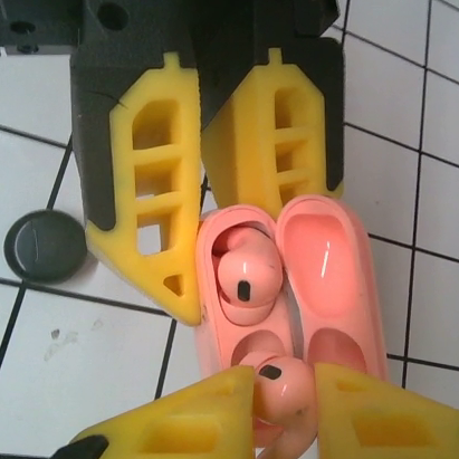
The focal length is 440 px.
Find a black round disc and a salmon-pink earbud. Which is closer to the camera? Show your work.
Black round disc: pixel (45, 244), depth ≈ 27.6 cm
Salmon-pink earbud: pixel (250, 265), depth ≈ 9.6 cm
Compare the depths: 9.6 < 27.6
Answer: salmon-pink earbud
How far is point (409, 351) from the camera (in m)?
0.381
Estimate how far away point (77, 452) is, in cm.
6.0
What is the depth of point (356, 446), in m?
0.060
